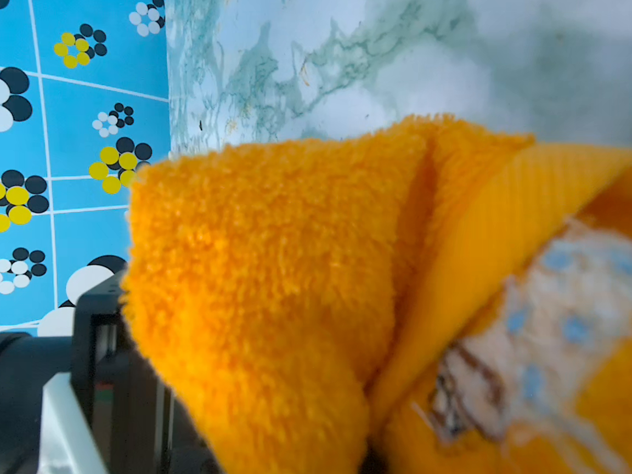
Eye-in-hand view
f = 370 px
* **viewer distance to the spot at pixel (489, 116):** 10.4 cm
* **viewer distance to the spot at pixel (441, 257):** 6.3 cm
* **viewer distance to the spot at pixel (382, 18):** 13.4 cm
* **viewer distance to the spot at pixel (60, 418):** 10.7 cm
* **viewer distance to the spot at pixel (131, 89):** 56.3 cm
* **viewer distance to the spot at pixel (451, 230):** 6.4 cm
